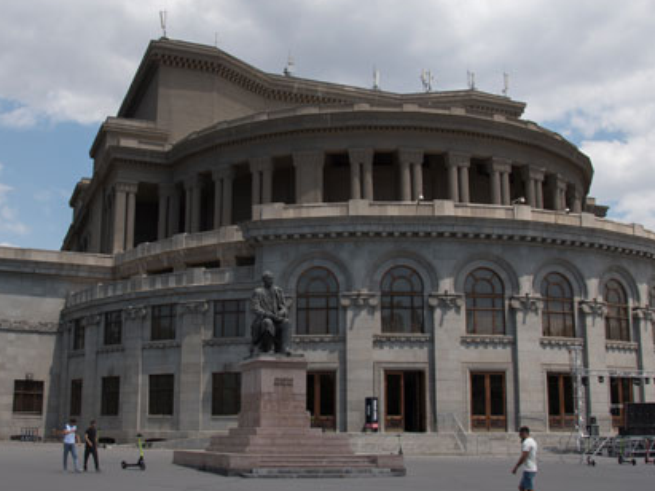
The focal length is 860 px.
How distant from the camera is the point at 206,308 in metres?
42.5

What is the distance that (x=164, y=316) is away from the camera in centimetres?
4408

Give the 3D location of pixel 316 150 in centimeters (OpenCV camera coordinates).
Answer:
(-70, -590, 5360)

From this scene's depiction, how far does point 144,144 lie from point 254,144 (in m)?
10.4

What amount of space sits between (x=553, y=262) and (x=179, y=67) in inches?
1319

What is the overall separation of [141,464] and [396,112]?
3304 cm

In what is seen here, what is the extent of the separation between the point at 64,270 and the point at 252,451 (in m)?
33.1

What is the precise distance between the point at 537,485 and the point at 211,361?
23859mm

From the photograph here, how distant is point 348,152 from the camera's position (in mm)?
53816

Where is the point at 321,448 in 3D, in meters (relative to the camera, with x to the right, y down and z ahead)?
(-0.18, 5.61, 23.84)

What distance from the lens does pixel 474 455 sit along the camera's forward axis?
36371 mm

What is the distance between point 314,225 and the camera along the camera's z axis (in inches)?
1596

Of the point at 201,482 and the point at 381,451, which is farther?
the point at 381,451

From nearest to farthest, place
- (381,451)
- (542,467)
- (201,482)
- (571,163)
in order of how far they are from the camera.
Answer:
(201,482)
(542,467)
(381,451)
(571,163)

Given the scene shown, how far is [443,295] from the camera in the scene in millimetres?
40104

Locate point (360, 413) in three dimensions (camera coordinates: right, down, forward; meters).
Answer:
(1.49, 7.54, 38.79)

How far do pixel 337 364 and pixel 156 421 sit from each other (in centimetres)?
1023

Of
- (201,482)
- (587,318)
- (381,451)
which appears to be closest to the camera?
(201,482)

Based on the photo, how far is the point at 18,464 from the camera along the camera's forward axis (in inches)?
1046

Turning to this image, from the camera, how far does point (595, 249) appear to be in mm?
43143

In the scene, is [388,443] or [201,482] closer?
[201,482]

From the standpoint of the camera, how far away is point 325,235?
40.5m
